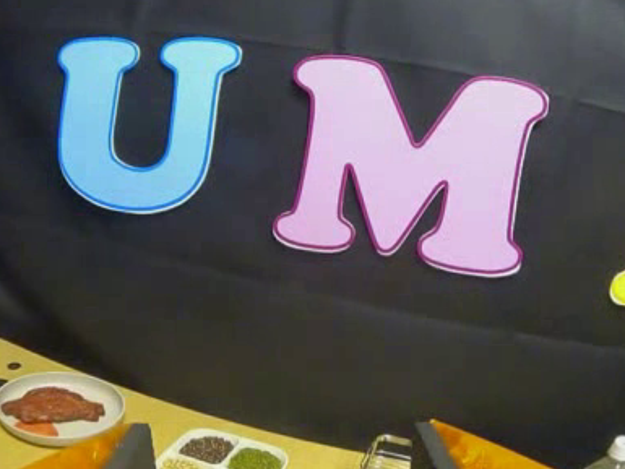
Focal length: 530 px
closest to cam between the round plate at column 60, row 409 and the spot at column 103, row 221? Answer in JSON.
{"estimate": "round plate at column 60, row 409"}
Estimate how far the round plate at column 60, row 409 lies from the white divided dish at column 223, row 468 in the physical scene. (Unit: cm) Answer in JSON.
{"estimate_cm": 25.3}
How much farther into the scene does the spot at column 249, row 305 lie than the spot at column 500, row 59, in cm? Answer in JSON.
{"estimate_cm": 12.8}
I want to know how far the white divided dish at column 223, row 468 is from the camera. (Unit: cm) Answer in JSON.
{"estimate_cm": 60.5}
Quick one: depth of the spot at column 103, row 425, in cm? Answer in JSON.
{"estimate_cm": 65.6}
